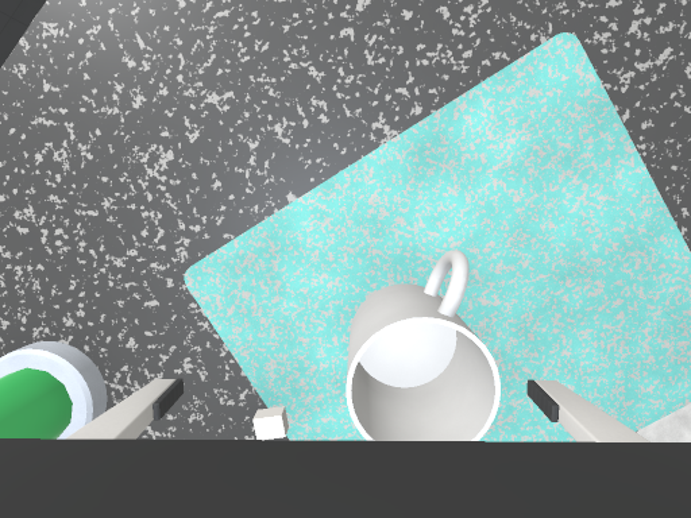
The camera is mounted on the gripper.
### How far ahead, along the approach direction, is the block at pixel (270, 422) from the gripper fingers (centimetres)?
17.5

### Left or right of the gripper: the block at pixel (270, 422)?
left

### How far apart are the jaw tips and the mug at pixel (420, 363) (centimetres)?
20.4

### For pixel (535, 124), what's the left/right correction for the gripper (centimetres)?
right by 13.2

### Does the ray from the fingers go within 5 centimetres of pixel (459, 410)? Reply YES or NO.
NO

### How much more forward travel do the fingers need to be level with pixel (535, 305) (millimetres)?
189

